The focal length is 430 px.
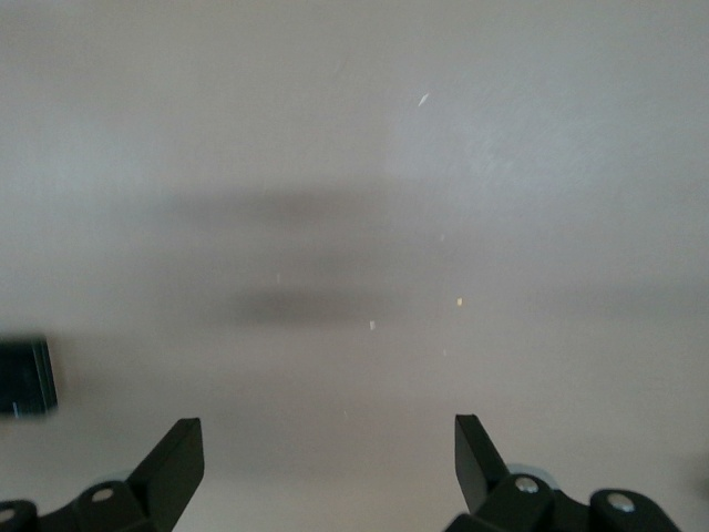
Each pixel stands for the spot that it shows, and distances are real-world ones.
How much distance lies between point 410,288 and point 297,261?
0.347ft

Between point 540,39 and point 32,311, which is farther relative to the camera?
point 32,311

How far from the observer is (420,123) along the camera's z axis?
35.8 cm

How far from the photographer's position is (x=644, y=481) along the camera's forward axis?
0.404 metres

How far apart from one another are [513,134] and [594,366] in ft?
0.722

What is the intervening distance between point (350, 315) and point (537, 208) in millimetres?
189

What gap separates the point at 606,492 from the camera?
3.97 inches

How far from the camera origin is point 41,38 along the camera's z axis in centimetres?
37.5

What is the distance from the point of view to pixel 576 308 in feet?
1.238

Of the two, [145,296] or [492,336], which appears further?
[145,296]

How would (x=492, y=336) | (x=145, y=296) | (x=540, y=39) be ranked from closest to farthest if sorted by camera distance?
(x=540, y=39), (x=492, y=336), (x=145, y=296)

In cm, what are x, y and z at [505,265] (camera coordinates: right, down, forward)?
(13.0, -0.2, 37.6)

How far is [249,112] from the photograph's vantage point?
1.214 ft

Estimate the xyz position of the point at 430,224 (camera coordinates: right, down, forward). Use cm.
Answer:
(6.4, -3.8, 37.5)

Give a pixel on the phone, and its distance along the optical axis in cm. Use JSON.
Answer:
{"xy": [24, 376], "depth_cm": 43.0}

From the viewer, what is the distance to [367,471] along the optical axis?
0.432 metres

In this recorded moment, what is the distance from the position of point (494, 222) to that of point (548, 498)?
295 millimetres

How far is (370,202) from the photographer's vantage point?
37.6 centimetres
